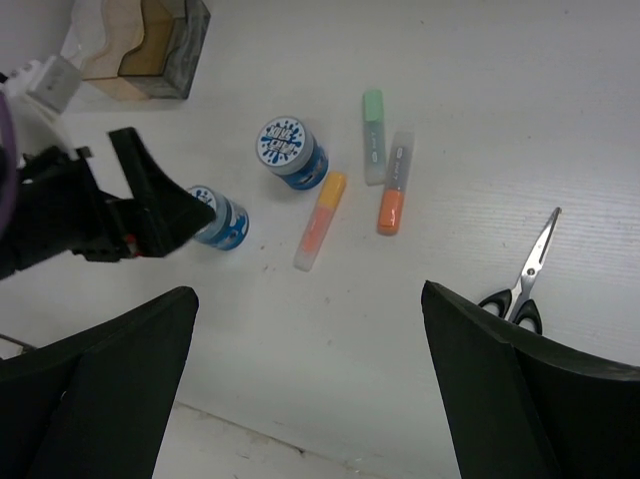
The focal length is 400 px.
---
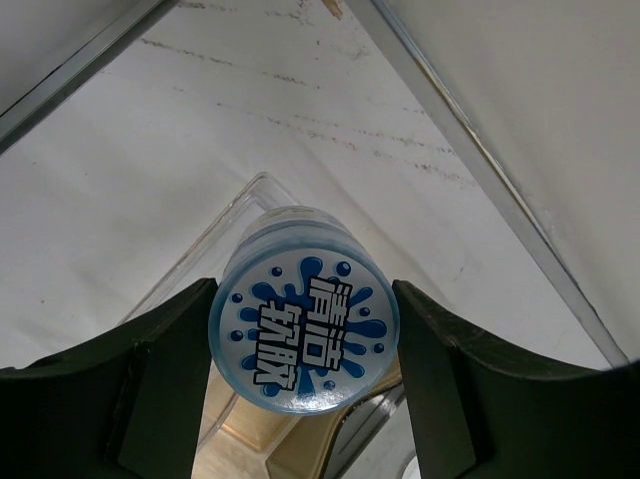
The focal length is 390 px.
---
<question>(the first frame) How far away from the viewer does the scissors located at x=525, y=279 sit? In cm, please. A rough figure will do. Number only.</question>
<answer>38</answer>
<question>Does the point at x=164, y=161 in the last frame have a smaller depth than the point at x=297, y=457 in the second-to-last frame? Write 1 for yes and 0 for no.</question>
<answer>1</answer>
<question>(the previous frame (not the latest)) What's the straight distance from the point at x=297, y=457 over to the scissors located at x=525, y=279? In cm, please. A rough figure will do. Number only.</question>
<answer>30</answer>
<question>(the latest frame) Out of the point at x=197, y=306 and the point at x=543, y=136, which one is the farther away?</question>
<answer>point at x=543, y=136</answer>
